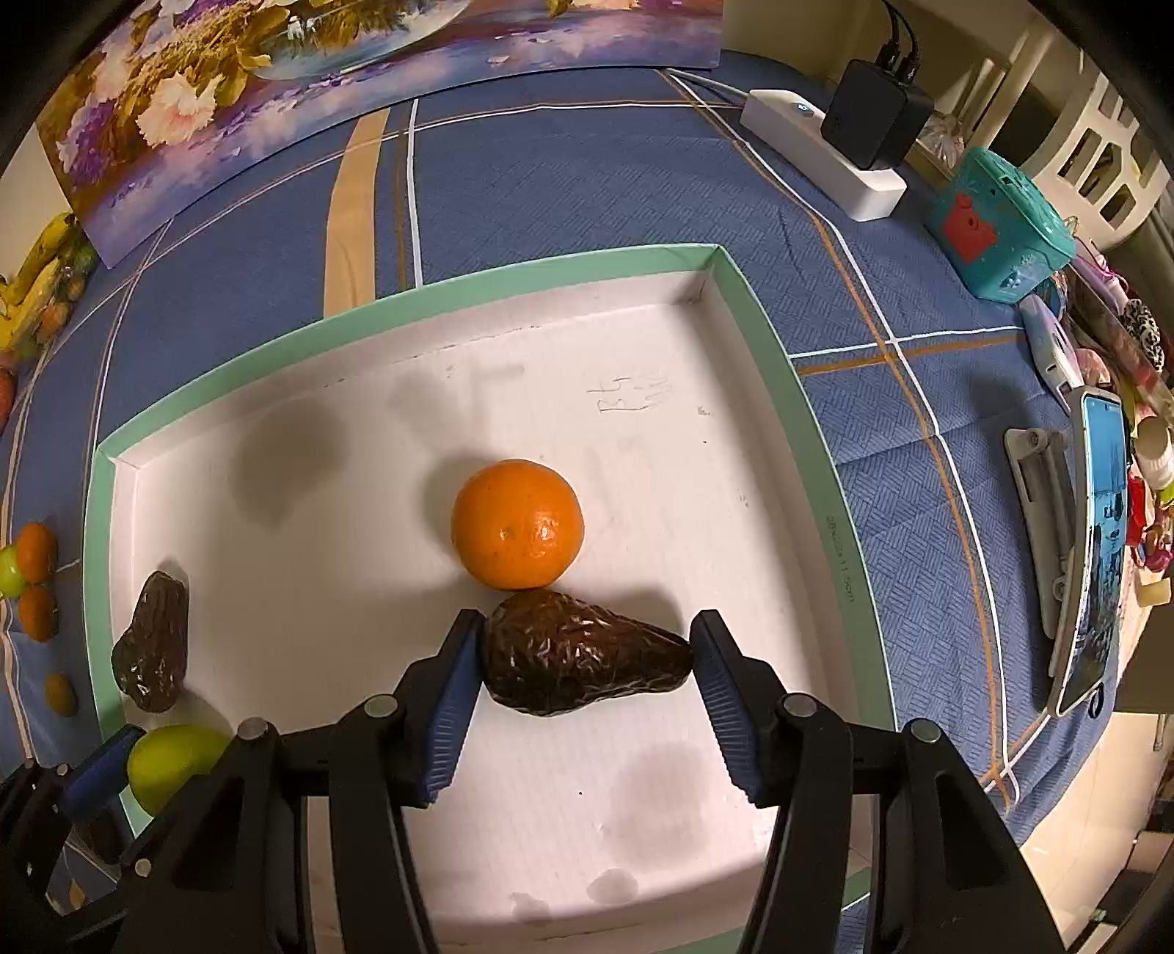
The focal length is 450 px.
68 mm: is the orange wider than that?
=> no
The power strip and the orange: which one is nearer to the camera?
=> orange
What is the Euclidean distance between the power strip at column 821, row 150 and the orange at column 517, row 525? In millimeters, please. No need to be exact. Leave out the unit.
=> 269
